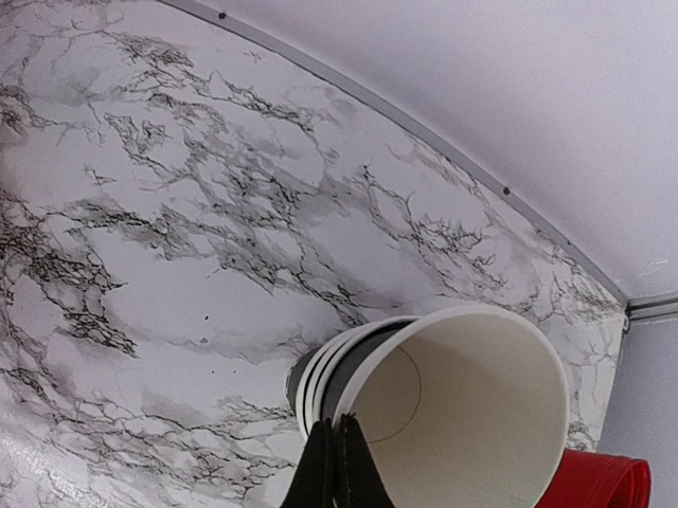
Along the camera's viewing axis, pixel column 239, row 331 is 28cm out.
The distance from pixel column 485, row 138 to pixel column 236, row 305 is 32cm.
Judging by eye, pixel column 485, row 138 is 38cm from the camera.
The 3D distance between pixel column 325, row 192 and pixel column 236, row 345 comes to 15cm.
